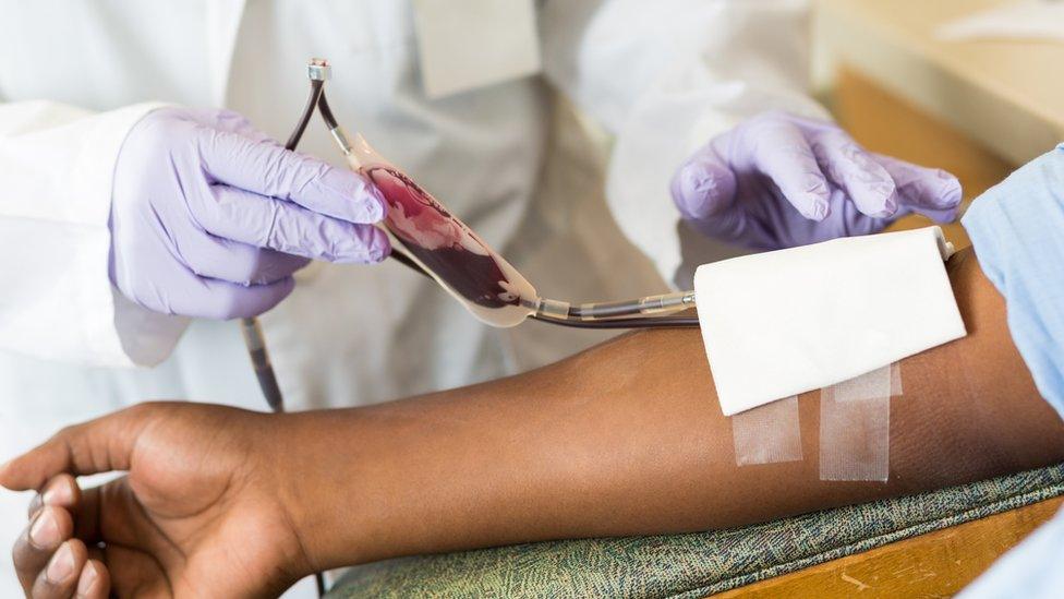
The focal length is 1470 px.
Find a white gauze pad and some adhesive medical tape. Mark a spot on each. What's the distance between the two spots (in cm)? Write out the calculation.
White gauze pad: pixel (823, 312), depth ≈ 54.9 cm
Adhesive medical tape: pixel (858, 426), depth ≈ 56.1 cm
Offset in the image plane ≈ 4.6 cm
Depth offset = 56.1 − 54.9 = 1.2 cm
Distance = √(offset in the image plane² + depth offset²) = √(4.6² + 1.2²) = 4.8 cm
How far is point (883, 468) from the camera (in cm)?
56.3
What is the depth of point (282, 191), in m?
0.614
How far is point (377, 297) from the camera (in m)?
0.777
